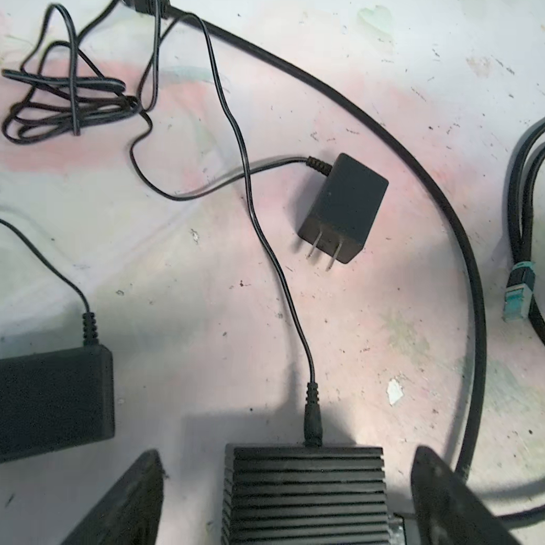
### A horizontal scan of the image sees the small pronged power adapter at (x=341, y=207) before the larger adapter at (x=32, y=406). At which edge, right or left, does the scan finish?
left

### If you trim the photo inward from its left edge, which gets cut off first, the larger adapter at (x=32, y=406) or the small pronged power adapter at (x=341, y=207)?
the larger adapter

